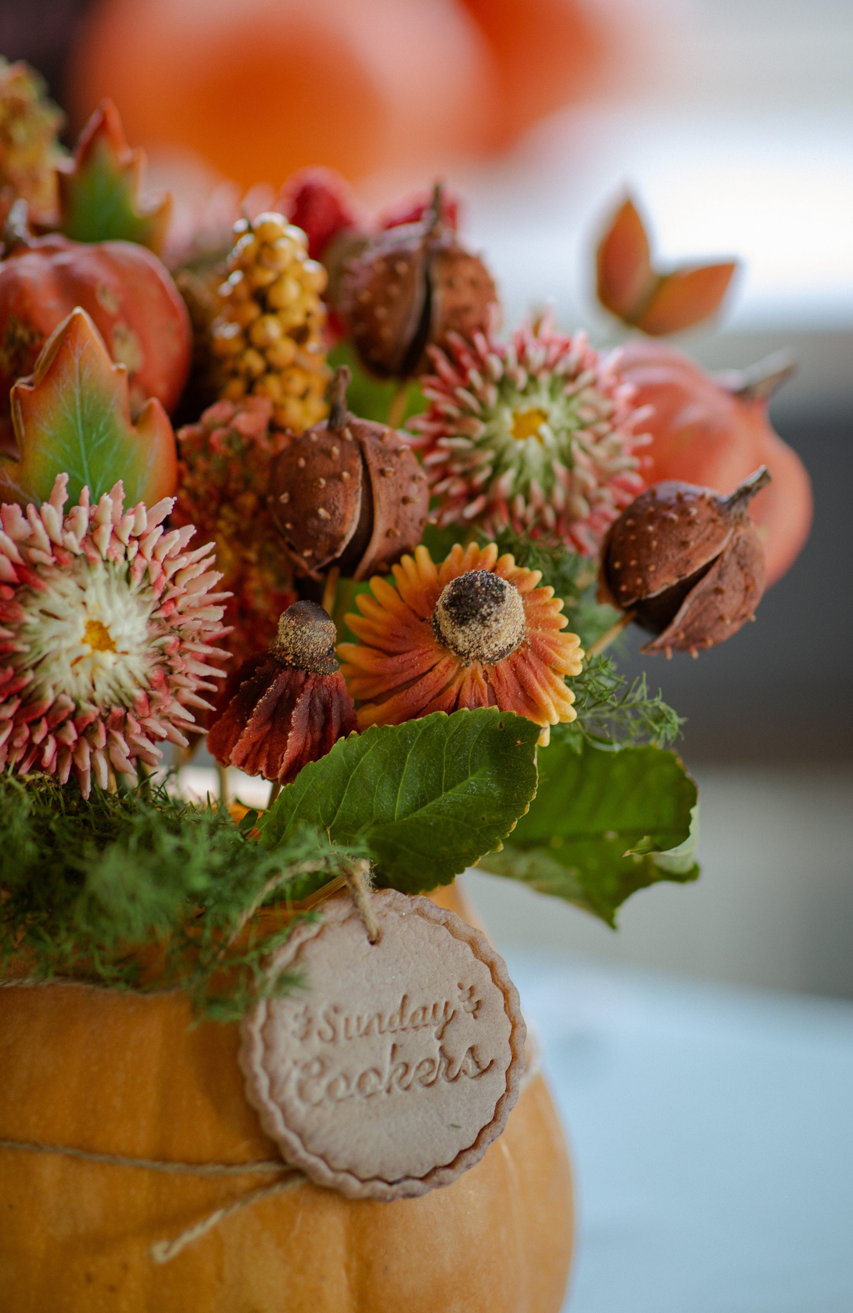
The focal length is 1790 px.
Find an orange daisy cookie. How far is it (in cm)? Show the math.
Position in the image: (462, 642)
Opposite edges: (340, 645), (580, 642)
Size in pixels = √((580 − 340)² + (645 − 642)²) = 240 px
True size ≈ 4.3 cm
Depth = focal length × true size ÷ size in pixels = 1790 × 4.3 ÷ 240 = 32.1 cm
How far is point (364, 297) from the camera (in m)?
0.37
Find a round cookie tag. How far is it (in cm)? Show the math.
Position in the image: (386, 1049)
Opposite edges: (350, 1196), (426, 900)
Size in pixels = √((426 − 350)² + (1196 − 900)²) = 306 px
True size ≈ 5.5 cm
Depth = focal length × true size ÷ size in pixels = 1790 × 5.5 ÷ 306 = 32.2 cm
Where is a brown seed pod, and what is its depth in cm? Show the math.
Position in the image: (347, 494)
Opposite edges: (336, 370), (355, 578)
Size in pixels = √((355 − 336)² + (578 − 370)²) = 209 px
True size ≈ 3.8 cm
Depth = focal length × true size ÷ size in pixels = 1790 × 3.8 ÷ 209 = 32.5 cm
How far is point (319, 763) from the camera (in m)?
0.32
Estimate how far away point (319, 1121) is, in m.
0.31
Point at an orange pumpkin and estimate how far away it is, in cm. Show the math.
Position in the image: (719, 444)
Opposite edges: (627, 344), (806, 536)
Size in pixels = √((806 − 627)² + (536 − 344)²) = 262 px
True size ≈ 5.8 cm
Depth = focal length × true size ÷ size in pixels = 1790 × 5.8 ÷ 262 = 39.6 cm
